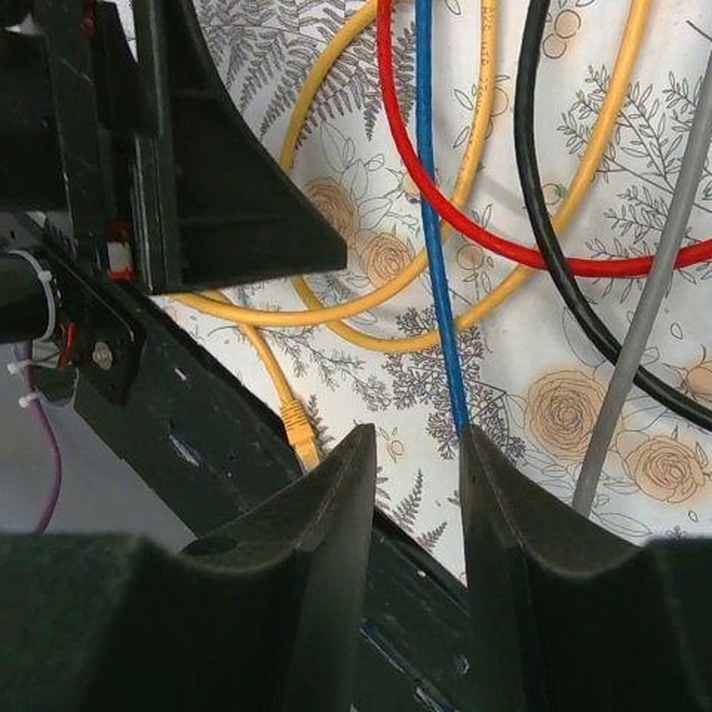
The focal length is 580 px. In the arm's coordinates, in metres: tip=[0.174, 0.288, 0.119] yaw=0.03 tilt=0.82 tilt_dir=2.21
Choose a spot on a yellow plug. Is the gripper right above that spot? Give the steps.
Yellow plug: pixel (300, 430)
Going straight down, the gripper lands at: (556, 360)
Gap right in the picture: about -0.133 m
Gap up in the picture: about -0.051 m
Picture right, in the arm's axes = (cos(yaw), sin(yaw)) = (cos(0.03), sin(0.03)) = (1.000, 0.030)
Picture up, in the arm's axes = (-sin(yaw), cos(yaw)) = (-0.030, 1.000)
Move = gap right * picture right + gap up * picture up = -0.133 * (1.000, 0.030) + (-0.051) * (-0.030, 1.000) = (-0.131, -0.055) m
Goal = tip + move = (0.174, 0.288) + (-0.131, -0.055) = (0.043, 0.233) m
Distance to move = sqrt((-0.131)^2 + (-0.055)^2) = 0.142 m
Lined up (within 0.02 m)? 0.142 >= 0.02, so no
